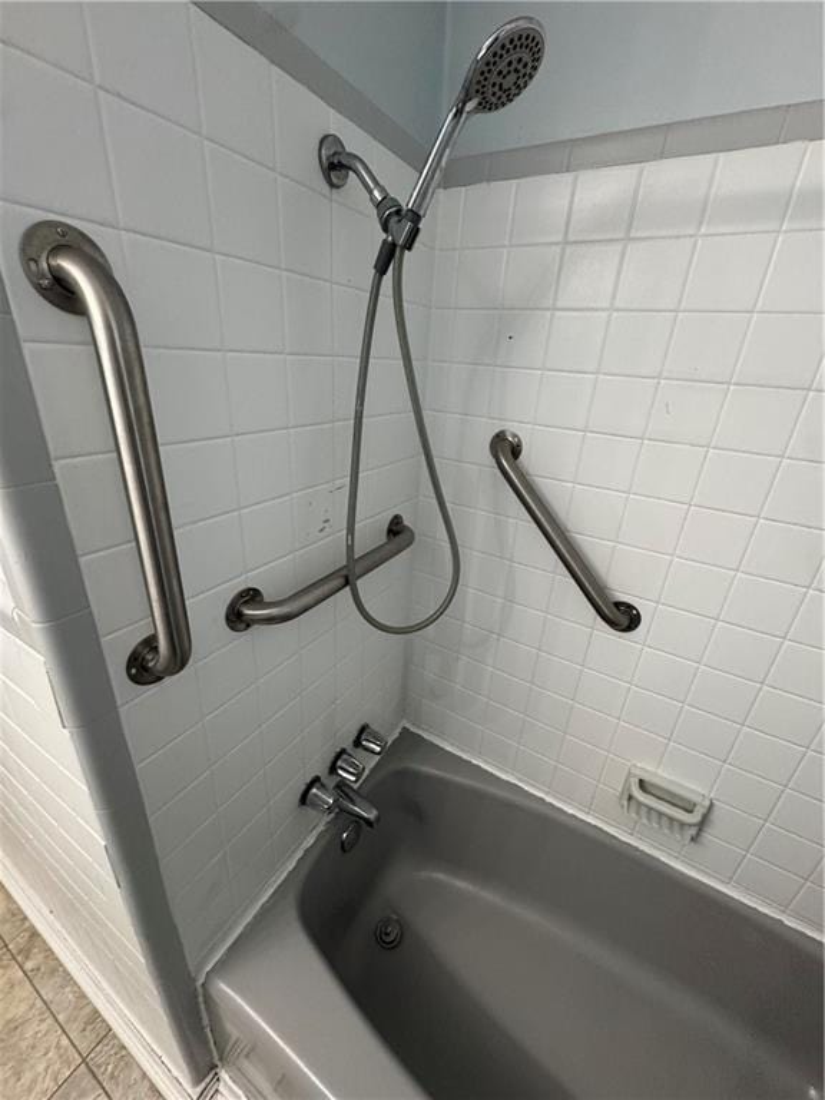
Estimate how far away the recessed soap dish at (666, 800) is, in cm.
89.5
